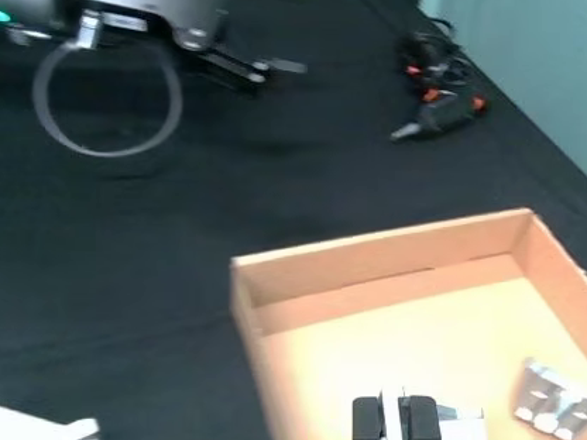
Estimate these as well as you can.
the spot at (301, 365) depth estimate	0.31 m.
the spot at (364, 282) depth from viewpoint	0.35 m.
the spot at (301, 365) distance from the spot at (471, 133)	0.29 m.
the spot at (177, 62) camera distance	0.35 m.
